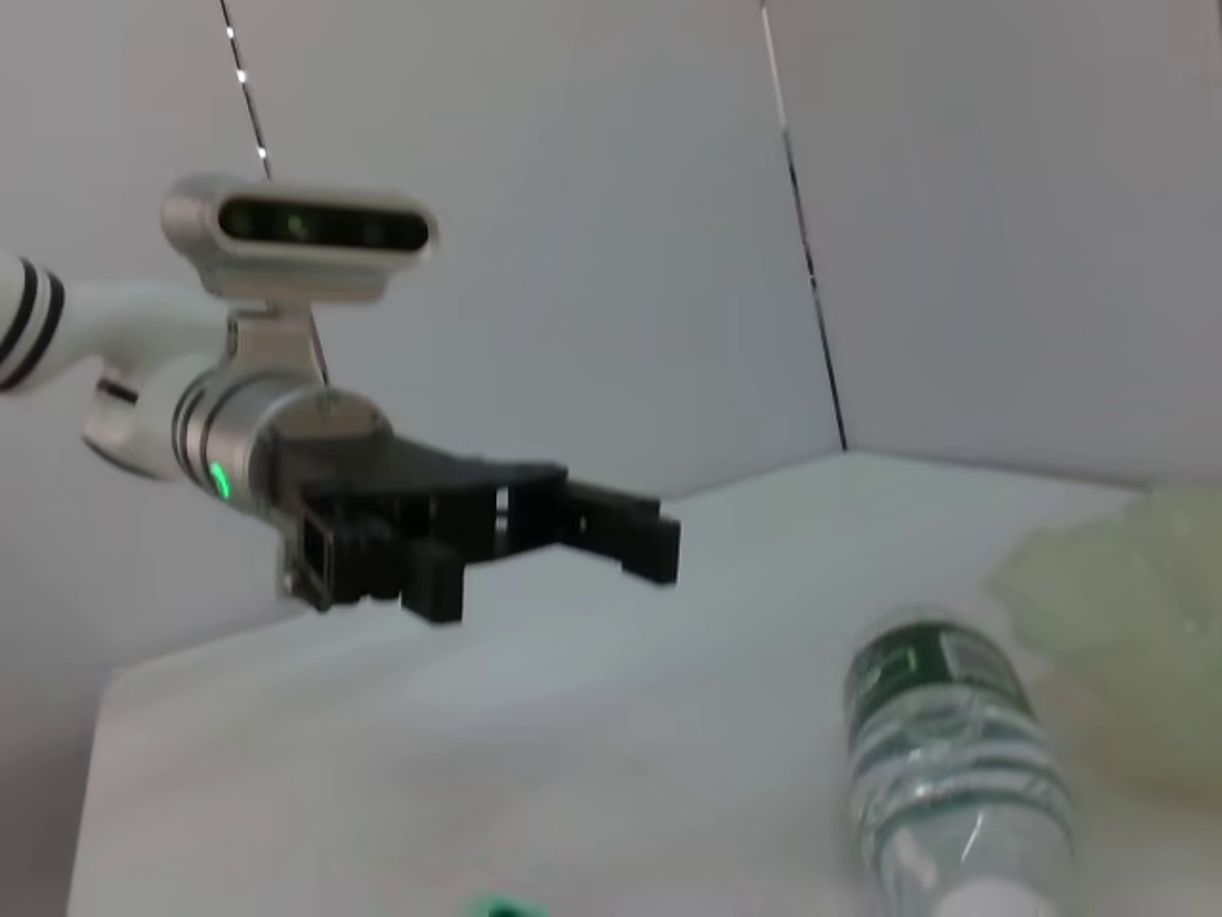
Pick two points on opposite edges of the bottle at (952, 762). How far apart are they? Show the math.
True size ≈ 5.5 cm
Opposite edges: (850, 762), (1054, 762)
Apparent size = 1054 − 850 = 204 px
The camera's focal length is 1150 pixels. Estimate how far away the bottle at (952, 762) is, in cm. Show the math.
Depth = focal length × true size ÷ apparent size = 1150 × 5.5 ÷ 204 = 31.0 cm
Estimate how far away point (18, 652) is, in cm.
76.8
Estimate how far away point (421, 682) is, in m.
0.624
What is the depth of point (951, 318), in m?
0.827
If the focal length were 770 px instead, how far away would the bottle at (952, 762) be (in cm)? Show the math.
Depth = focal length × true size ÷ apparent size = 770 × 5.5 ÷ 204 = 20.8 cm
